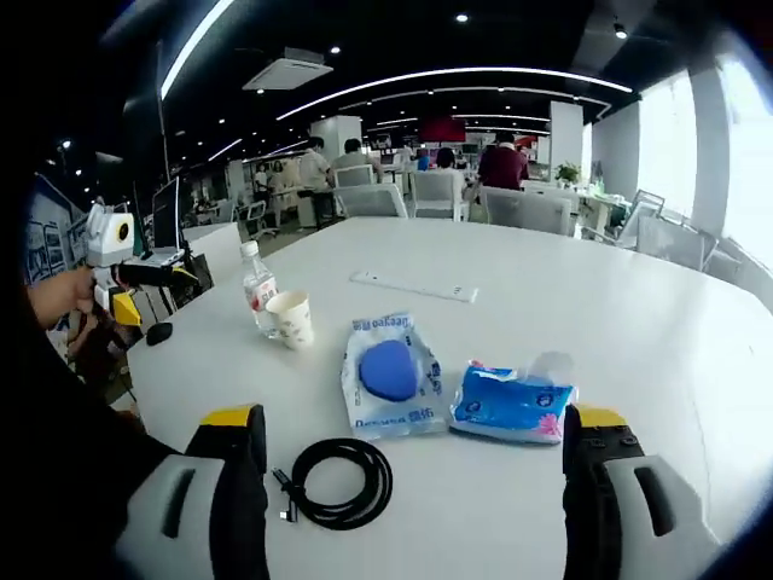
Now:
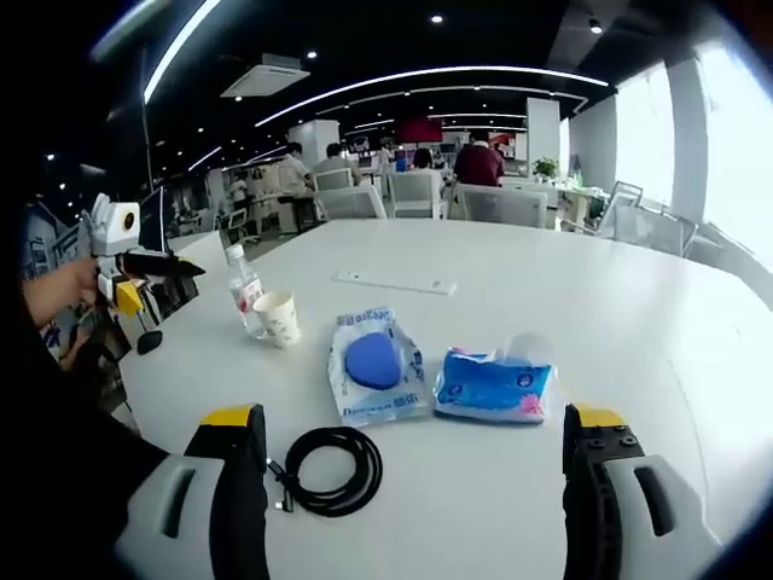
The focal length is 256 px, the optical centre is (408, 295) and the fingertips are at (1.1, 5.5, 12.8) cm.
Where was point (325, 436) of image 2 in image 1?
[334, 447]
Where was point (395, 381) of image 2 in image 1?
[411, 393]
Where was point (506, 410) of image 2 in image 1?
[524, 430]
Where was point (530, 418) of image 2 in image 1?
[548, 439]
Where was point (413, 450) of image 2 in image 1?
[427, 464]
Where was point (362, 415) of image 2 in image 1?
[375, 427]
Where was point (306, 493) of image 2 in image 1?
[312, 505]
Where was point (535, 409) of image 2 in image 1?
[553, 430]
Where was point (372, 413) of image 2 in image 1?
[385, 427]
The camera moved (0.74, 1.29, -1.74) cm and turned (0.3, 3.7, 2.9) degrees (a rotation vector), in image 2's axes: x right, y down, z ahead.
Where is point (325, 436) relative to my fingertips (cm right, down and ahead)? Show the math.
In image 1: (334, 447)
Lens distortion: too large to triangulate
Estimated depth ≈ 25.8 cm
Right of the camera ≈ -9.8 cm
Down from the camera ≈ 16.7 cm
Offset = (right, down, depth) - fingertips = (-9.8, 16.7, 25.8) - (1.1, 5.5, 12.8) = (-10.9, 11.2, 13.0) cm
Would the fingertips close on that exact spot? no
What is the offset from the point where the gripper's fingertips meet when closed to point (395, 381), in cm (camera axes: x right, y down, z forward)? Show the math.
In image 1: (411, 393)
Lens distortion: too large to triangulate
Estimated depth ≈ 32.8 cm
Right of the camera ≈ -1.7 cm
Down from the camera ≈ 11.4 cm
Offset = (right, down, depth) - fingertips = (-1.7, 11.4, 32.8) - (1.1, 5.5, 12.8) = (-2.8, 5.9, 20.0) cm
Would the fingertips close on that exact spot? no
